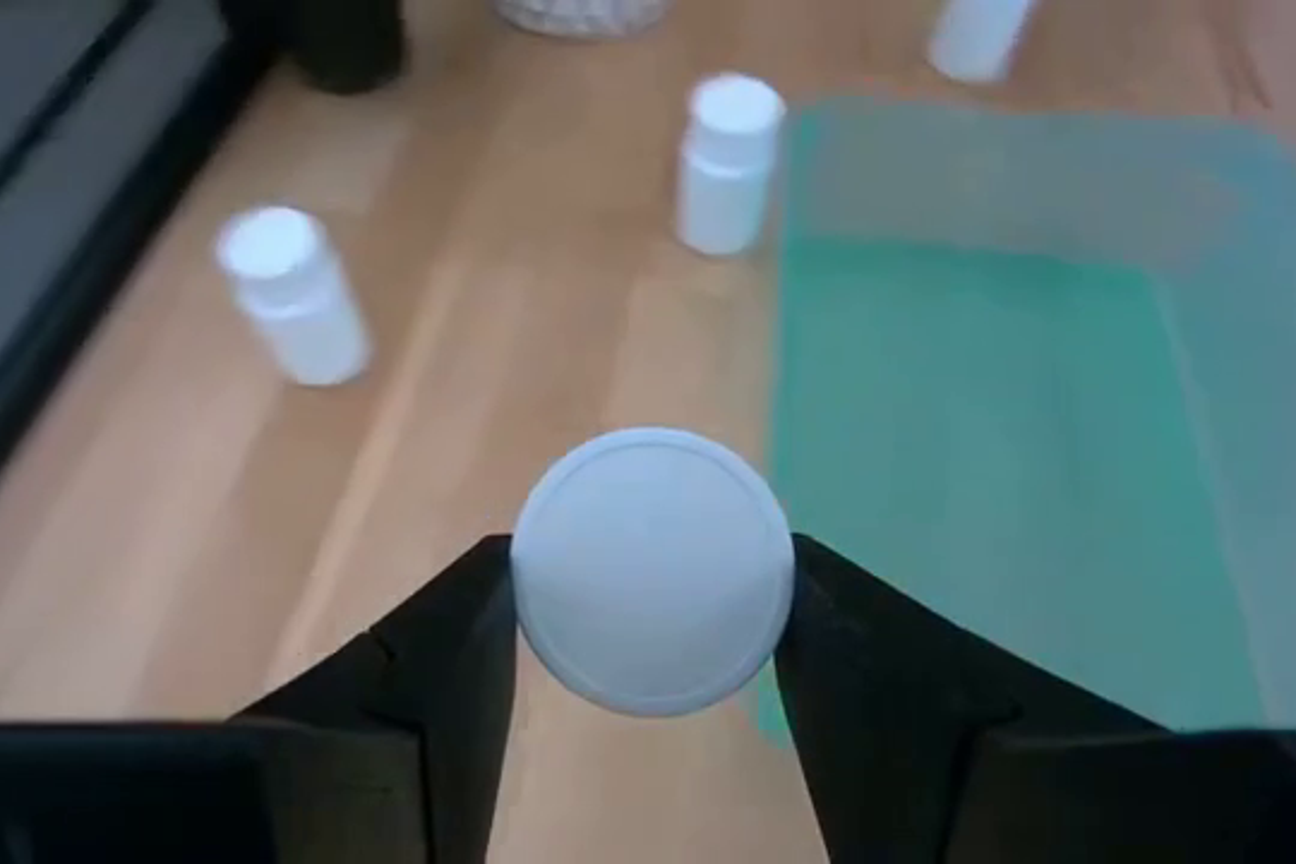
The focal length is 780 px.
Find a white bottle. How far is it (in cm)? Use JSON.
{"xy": [274, 253], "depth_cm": 28.9}
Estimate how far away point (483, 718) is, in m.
0.063
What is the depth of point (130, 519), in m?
0.314
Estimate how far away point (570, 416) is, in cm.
32.7
